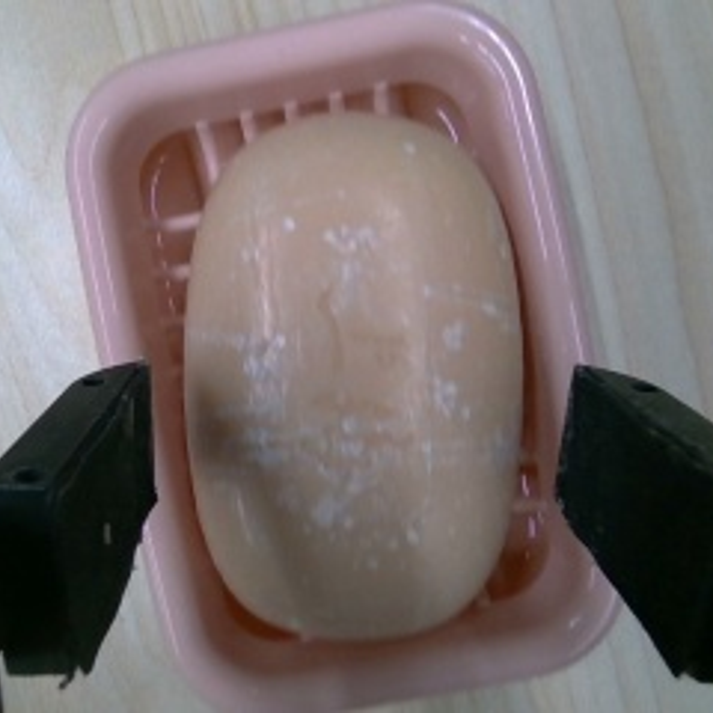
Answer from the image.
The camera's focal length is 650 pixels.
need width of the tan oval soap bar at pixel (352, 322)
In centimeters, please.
5.6

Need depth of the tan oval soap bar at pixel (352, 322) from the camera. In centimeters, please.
10.2

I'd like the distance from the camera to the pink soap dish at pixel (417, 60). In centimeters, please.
11.5

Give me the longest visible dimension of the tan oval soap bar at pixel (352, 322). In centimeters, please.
8.8

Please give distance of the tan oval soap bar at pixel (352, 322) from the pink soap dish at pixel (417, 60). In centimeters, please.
5.1

